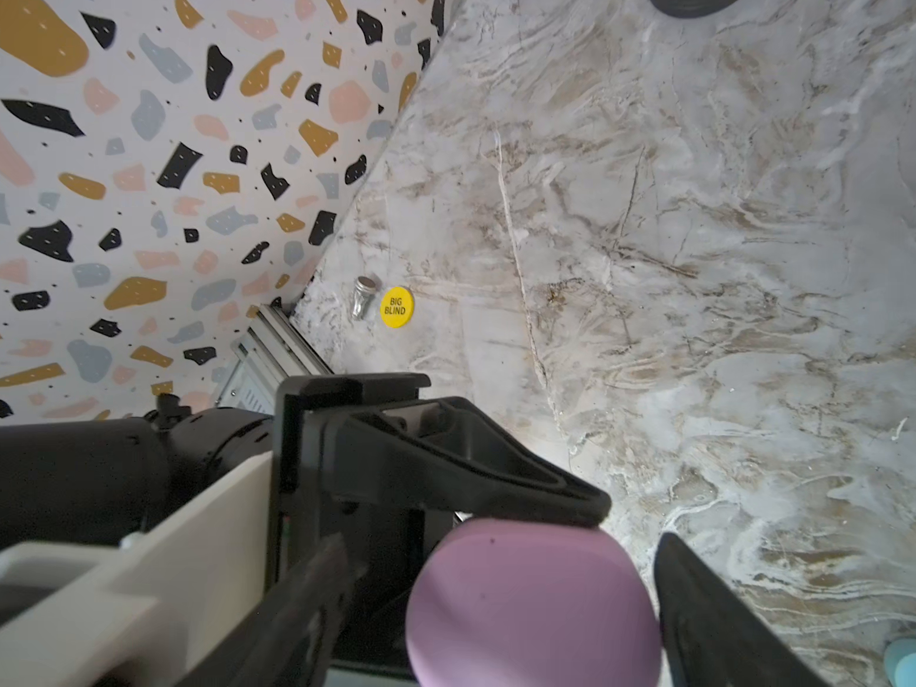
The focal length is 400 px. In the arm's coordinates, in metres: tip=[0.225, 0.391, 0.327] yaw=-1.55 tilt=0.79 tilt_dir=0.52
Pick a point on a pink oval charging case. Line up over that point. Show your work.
Pink oval charging case: pixel (530, 605)
Where the gripper would land: (502, 556)
Error right in the image ≈ 0.008 m
Error up in the image ≈ -0.007 m
Image right, in the arm's axes = (cos(yaw), sin(yaw)) = (cos(-1.55), sin(-1.55)) = (0.021, -1.000)
Image up, in the arm's axes = (-sin(yaw), cos(yaw)) = (1.000, 0.021)
Move = error right × image right + error up × image up = 0.008 × (0.021, -1.000) + (-0.007) × (1.000, 0.021) = (-0.007, -0.008) m
Goal = tip + move = (0.225, 0.391) + (-0.007, -0.008) = (0.218, 0.383) m
Distance to move = √((-0.007)² + (-0.008)²) = 0.011 m
Lined up before the move (within 0.02 m)? 0.011 < 0.02, so yes
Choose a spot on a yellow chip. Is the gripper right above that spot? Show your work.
Yellow chip: pixel (396, 307)
Where the gripper would land: (502, 556)
Error right in the image ≈ -0.290 m
Error up in the image ≈ 0.163 m
Image right, in the arm's axes = (cos(yaw), sin(yaw)) = (cos(-1.55), sin(-1.55)) = (0.021, -1.000)
Image up, in the arm's axes = (-sin(yaw), cos(yaw)) = (1.000, 0.021)
Move = error right × image right + error up × image up = -0.290 × (0.021, -1.000) + 0.163 × (1.000, 0.021) = (0.157, 0.293) m
Goal = tip + move = (0.225, 0.391) + (0.157, 0.293) = (0.382, 0.684) m
Distance to move = √(0.157² + 0.293²) = 0.332 m
Lined up (within 0.02 m)? 0.332 ≥ 0.02, so no
